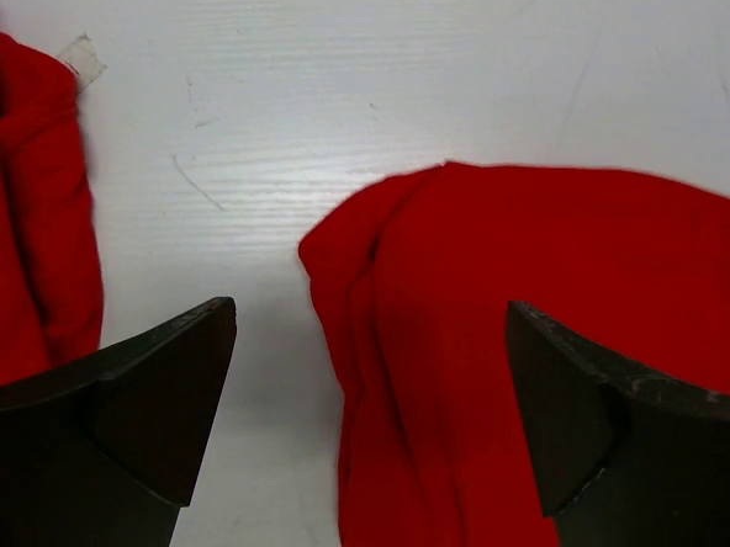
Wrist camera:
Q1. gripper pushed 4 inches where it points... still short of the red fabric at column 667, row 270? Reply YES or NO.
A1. NO.

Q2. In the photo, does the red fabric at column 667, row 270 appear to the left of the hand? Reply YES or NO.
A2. NO.

